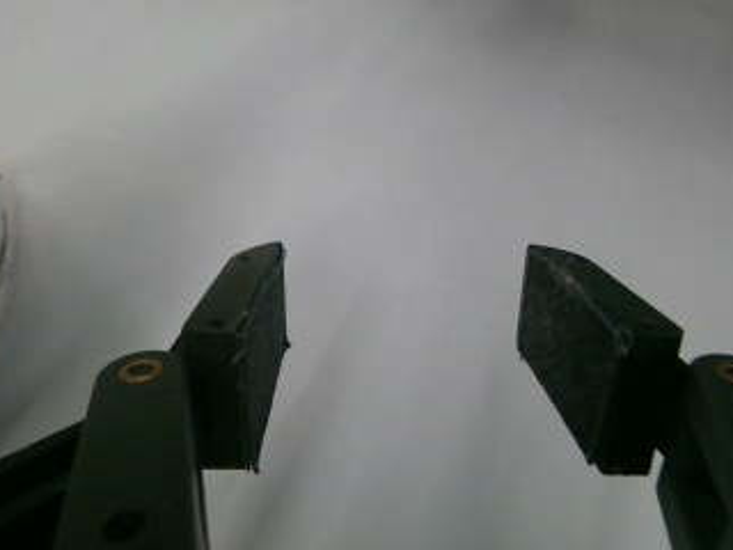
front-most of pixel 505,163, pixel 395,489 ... pixel 395,489
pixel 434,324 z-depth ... 17.8cm
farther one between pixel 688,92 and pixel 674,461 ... pixel 688,92
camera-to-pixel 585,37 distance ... 25.0cm
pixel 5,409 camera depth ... 14.2cm
